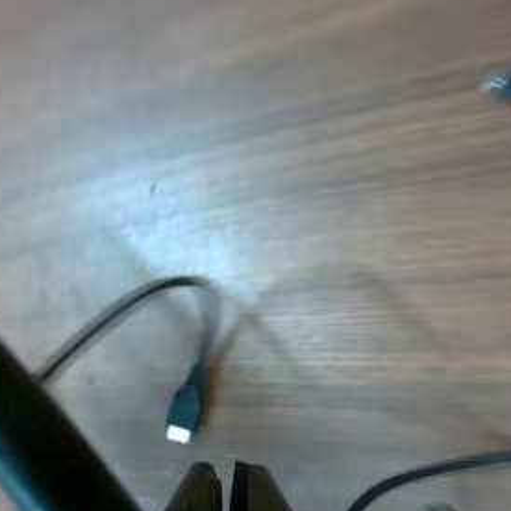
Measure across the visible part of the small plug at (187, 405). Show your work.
True size ≈ 5.5 cm
Edges: (178, 442), (198, 363)
Size in pixels = √((198 - 178)² + (442 - 363)²) = 81 px
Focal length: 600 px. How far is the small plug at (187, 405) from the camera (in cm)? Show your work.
Distance from the camera = focal length · true size / size in pixels = 600 · 5.5 / 81 = 40.7 cm
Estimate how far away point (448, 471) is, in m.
0.315
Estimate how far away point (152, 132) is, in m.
0.422
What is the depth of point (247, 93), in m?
0.385
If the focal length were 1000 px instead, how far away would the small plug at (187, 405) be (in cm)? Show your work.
Distance from the camera = focal length · true size / size in pixels = 1000 · 5.5 / 81 = 67.9 cm
